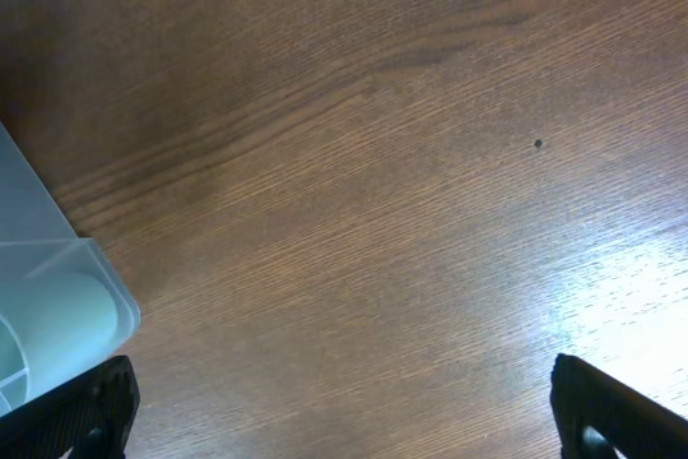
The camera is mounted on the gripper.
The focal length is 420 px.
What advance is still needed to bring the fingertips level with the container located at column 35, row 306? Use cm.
10.9 cm from the fingertips.
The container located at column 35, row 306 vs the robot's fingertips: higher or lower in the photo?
The container located at column 35, row 306 is higher in the photo.
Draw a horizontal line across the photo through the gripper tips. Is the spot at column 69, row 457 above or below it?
In the photo, the spot at column 69, row 457 is below the gripper tips.
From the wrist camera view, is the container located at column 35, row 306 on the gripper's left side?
Yes.
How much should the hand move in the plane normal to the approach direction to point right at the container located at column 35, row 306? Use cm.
It's 16.2 cm to the left and 5.8 cm down.
